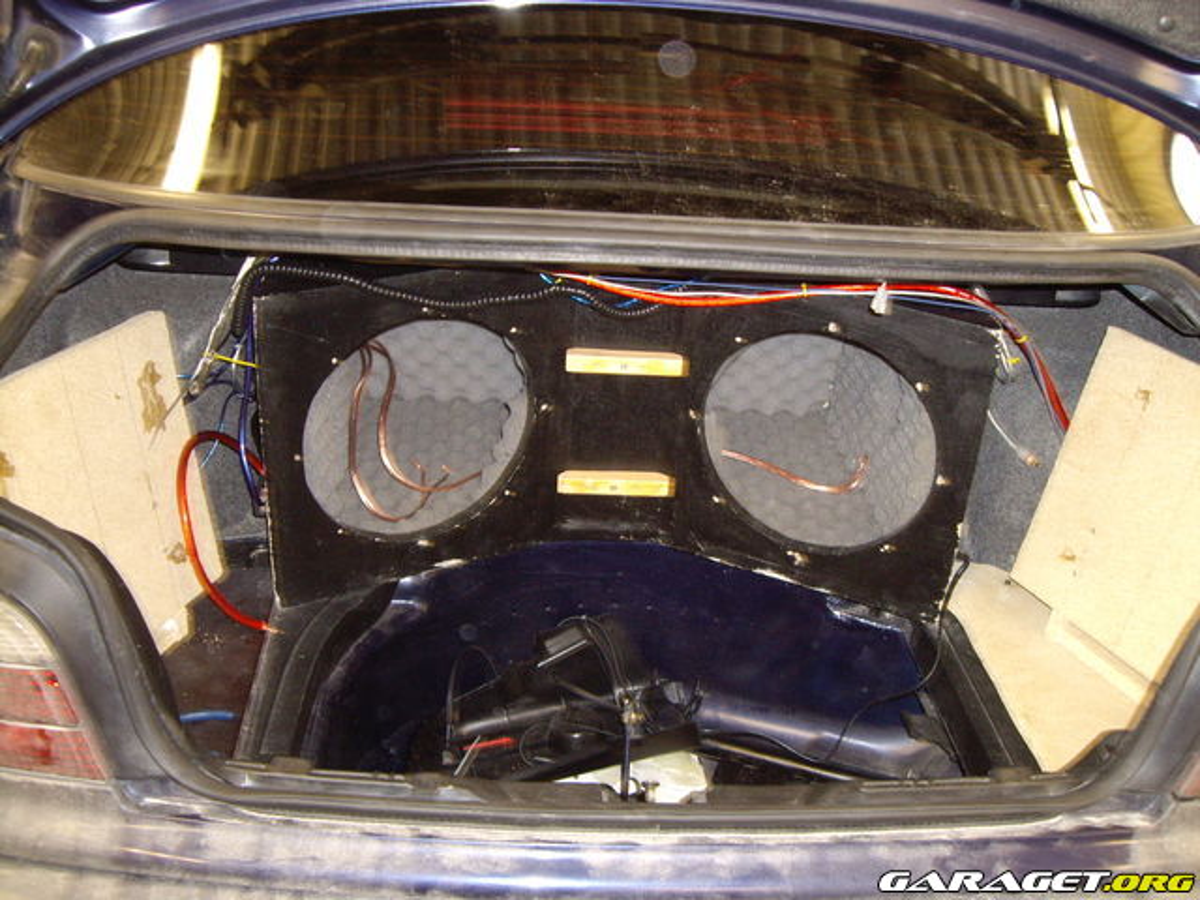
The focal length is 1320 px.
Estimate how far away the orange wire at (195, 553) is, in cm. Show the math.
Endpoints: (220, 431), (225, 616)
True span: about 20.1 cm
Span in the image = sqrt((225 - 220)^2 + (616 - 431)^2) = 185 px
Depth = focal length * true span / span in the image = 1320 * 20.1 / 185 = 143.4 cm
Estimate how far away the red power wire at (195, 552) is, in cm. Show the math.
Endpoints: (222, 432), (230, 620)
True span: about 20.5 cm
Span in the image = sqrt((230 - 222)^2 + (620 - 432)^2) = 188 px
Depth = focal length * true span / span in the image = 1320 * 20.5 / 188 = 143.9 cm
